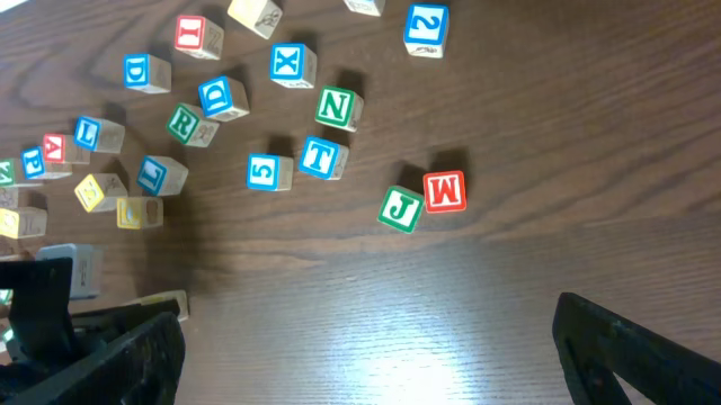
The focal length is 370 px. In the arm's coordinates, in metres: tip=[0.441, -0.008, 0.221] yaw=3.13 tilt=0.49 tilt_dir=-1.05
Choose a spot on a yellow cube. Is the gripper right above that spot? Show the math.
Yellow cube: at (139, 208)
Where the gripper would land: (428, 239)
Error right in the picture ~ -0.278 m
Error up in the picture ~ 0.024 m
Picture right, in the arm's axes = (cos(yaw), sin(yaw)) = (cos(3.13), sin(3.13)) = (-1.000, 0.012)
Picture up, in the arm's axes = (-sin(yaw), cos(yaw)) = (-0.012, -1.000)
Move = error right * picture right + error up * picture up = -0.278 * (-1.000, 0.012) + 0.024 * (-0.012, -1.000) = (0.278, -0.027) m
New position = tip + move = (0.441, -0.008) + (0.278, -0.027) = (0.719, -0.035) m
Distance to move = sqrt(0.278**2 + (-0.027)**2) = 0.279 m
Lined up (within 0.02 m)? 0.279 >= 0.02, so no
